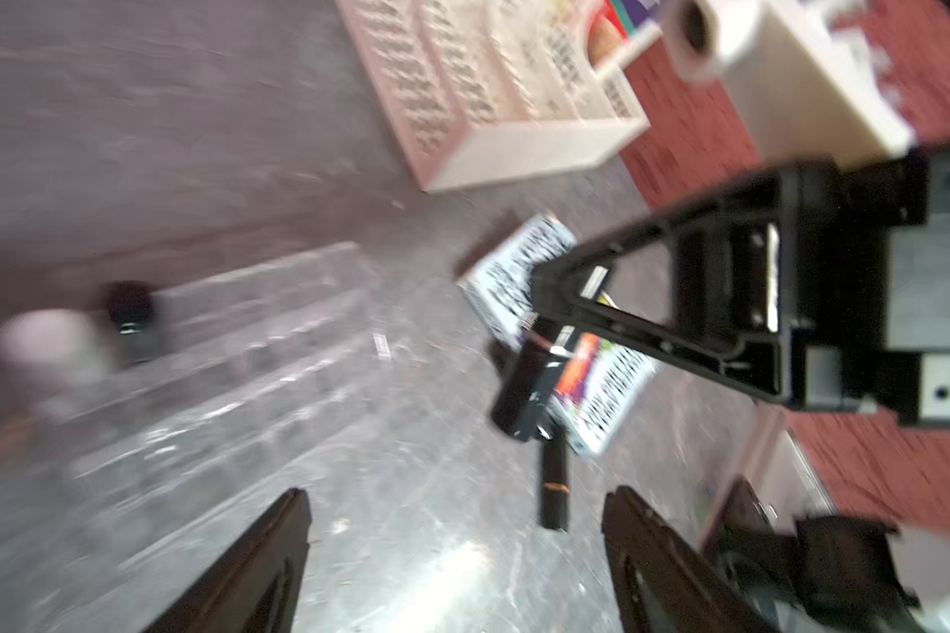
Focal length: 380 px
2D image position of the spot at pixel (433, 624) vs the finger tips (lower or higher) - Lower
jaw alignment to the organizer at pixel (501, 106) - Right: 4.4 cm, then up: 7.1 cm
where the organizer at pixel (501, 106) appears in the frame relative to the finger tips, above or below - Above
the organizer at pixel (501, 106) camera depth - 37.2 cm
